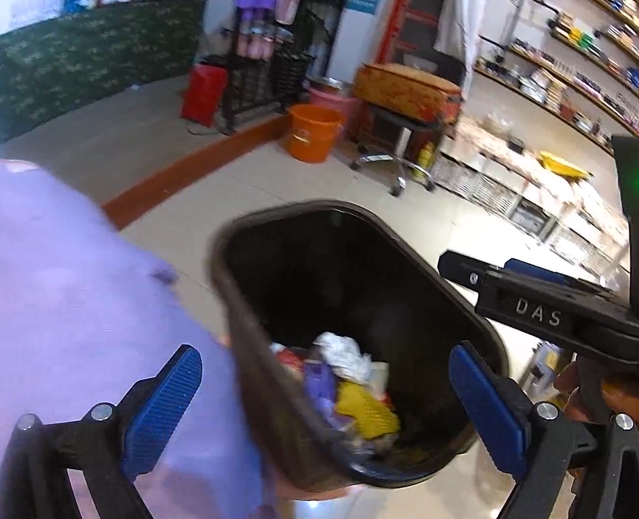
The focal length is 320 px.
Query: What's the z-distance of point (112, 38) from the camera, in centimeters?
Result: Approximately 146.1 centimeters.
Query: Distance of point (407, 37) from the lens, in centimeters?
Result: Approximately 149.5 centimeters.
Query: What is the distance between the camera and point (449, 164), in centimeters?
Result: Approximately 169.7 centimeters.
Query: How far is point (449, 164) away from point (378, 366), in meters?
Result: Approximately 1.615 meters.
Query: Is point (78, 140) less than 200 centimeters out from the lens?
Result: Yes.
